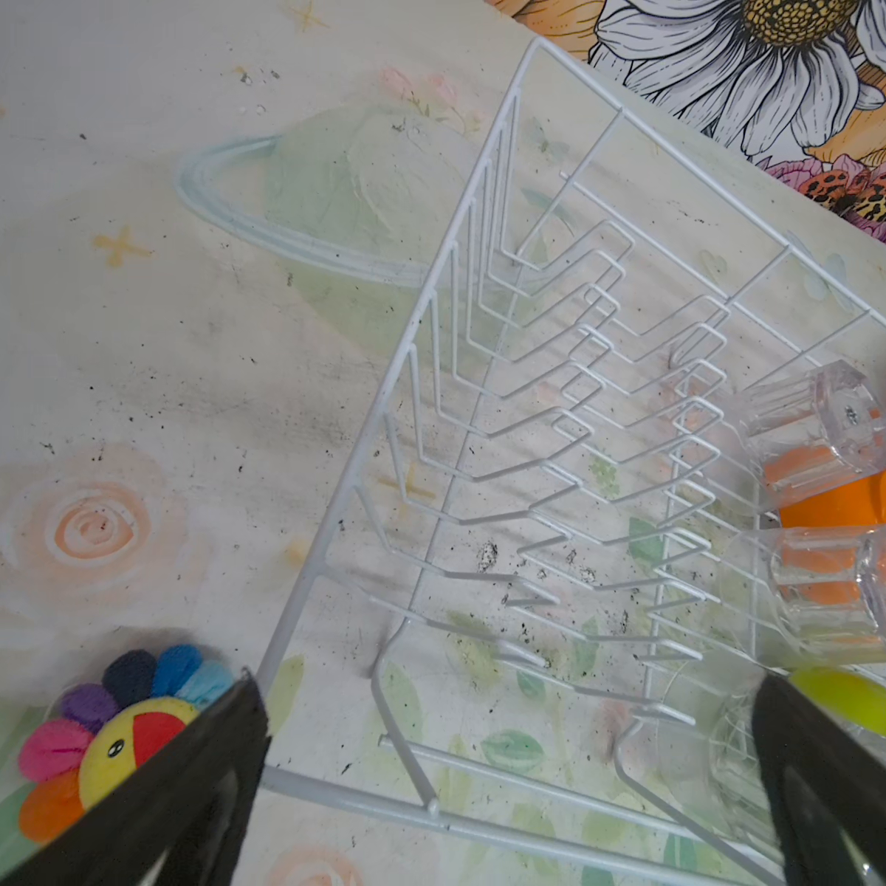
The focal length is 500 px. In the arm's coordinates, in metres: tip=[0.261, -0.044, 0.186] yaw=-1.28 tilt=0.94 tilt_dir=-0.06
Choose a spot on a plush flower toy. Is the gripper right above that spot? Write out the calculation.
Plush flower toy: at (80, 754)
Going straight down, the gripper lands at: (352, 674)
Offset right in the image ≈ -0.095 m
Offset up in the image ≈ -0.022 m
Image right, in the arm's axes = (cos(yaw), sin(yaw)) = (cos(-1.28), sin(-1.28)) = (0.287, -0.958)
Image up, in the arm's axes = (-sin(yaw), cos(yaw)) = (0.958, 0.287)
Move = offset right · image right + offset up · image up = -0.095 · (0.287, -0.958) + (-0.022) · (0.958, 0.287) = (-0.048, 0.085) m
Goal = tip + move = (0.261, -0.044) + (-0.048, 0.085) = (0.213, 0.041) m
Distance to move = √((-0.048)² + 0.085²) = 0.098 m
Lined up (within 0.02 m)? 0.098 ≥ 0.02, so no
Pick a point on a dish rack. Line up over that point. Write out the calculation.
Dish rack: at (532, 518)
Going straight down, the gripper lands at: (352, 674)
Offset right in the image ≈ 0.099 m
Offset up in the image ≈ 0.080 m
Image right, in the arm's axes = (cos(yaw), sin(yaw)) = (cos(-1.28), sin(-1.28)) = (0.287, -0.958)
Image up, in the arm's axes = (-sin(yaw), cos(yaw)) = (0.958, 0.287)
Move = offset right · image right + offset up · image up = 0.099 · (0.287, -0.958) + 0.080 · (0.958, 0.287) = (0.105, -0.072) m
Goal = tip + move = (0.261, -0.044) + (0.105, -0.072) = (0.366, -0.116) m
Distance to move = √(0.105² + (-0.072)²) = 0.127 m
Lined up already (within 0.02 m)? 0.127 ≥ 0.02, so no
